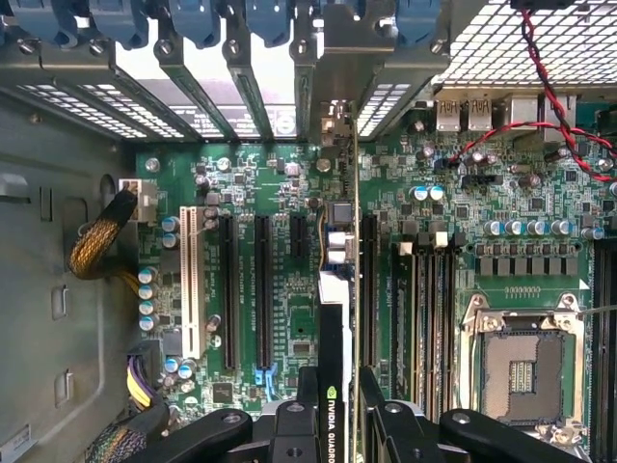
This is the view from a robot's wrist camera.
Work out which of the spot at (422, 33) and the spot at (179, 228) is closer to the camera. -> the spot at (422, 33)
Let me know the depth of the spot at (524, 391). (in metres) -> about 0.230 m
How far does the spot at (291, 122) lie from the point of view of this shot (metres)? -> about 0.188 m
